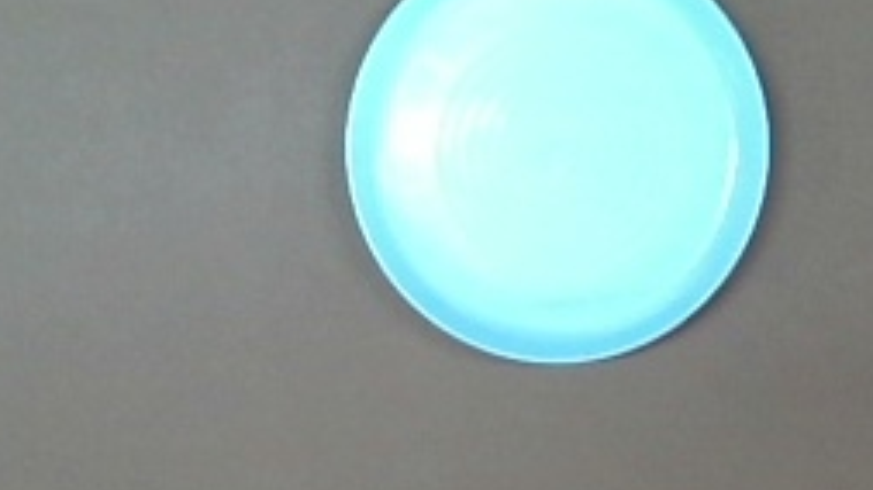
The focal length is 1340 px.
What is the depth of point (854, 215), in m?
0.602
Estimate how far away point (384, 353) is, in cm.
62.1
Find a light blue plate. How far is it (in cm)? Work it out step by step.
Position in the image: (557, 125)
Edge pixels: (350, 146), (767, 146)
Span in the image = 767 - 350 = 417 px
Physical span ≈ 18.4 cm
Distance = focal length · physical span / span in the image = 1340 · 18.4 / 417 = 59.1 cm
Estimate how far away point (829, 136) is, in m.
0.597
